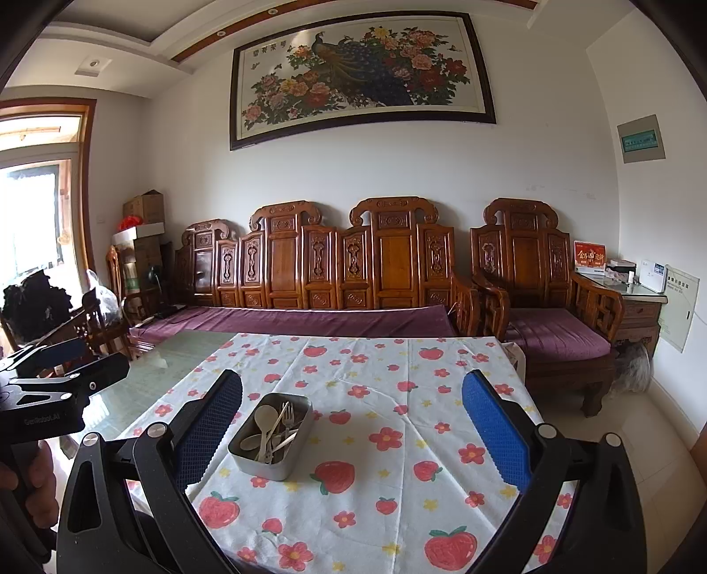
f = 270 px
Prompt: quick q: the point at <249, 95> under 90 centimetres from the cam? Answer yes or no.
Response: No.

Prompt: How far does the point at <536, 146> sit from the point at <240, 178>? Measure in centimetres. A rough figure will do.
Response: 203 centimetres.

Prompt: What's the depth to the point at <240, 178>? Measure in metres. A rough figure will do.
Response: 1.70 metres.

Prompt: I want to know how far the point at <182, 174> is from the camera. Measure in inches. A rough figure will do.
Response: 70 inches.

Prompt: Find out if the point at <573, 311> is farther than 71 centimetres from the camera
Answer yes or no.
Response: Yes.

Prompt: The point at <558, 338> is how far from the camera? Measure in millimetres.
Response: 934 millimetres.

